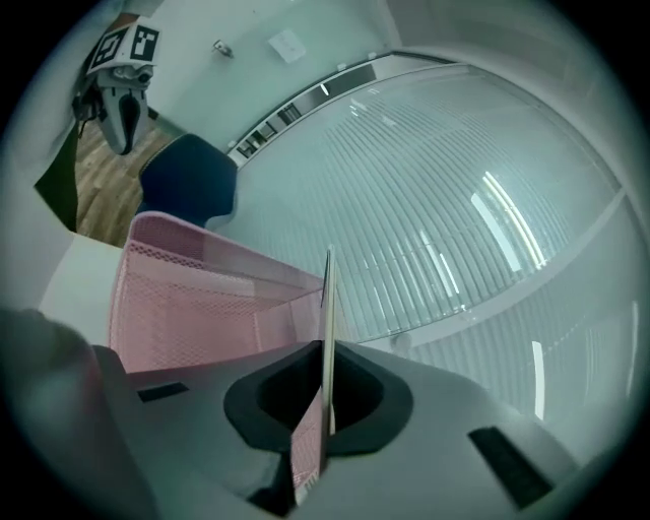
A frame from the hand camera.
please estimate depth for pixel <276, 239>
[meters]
0.511 meters
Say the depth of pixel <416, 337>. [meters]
0.265 meters
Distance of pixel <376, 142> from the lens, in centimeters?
44.1 centimeters
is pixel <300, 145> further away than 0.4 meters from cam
Yes
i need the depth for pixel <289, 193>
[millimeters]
540 millimeters
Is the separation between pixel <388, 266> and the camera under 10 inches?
No
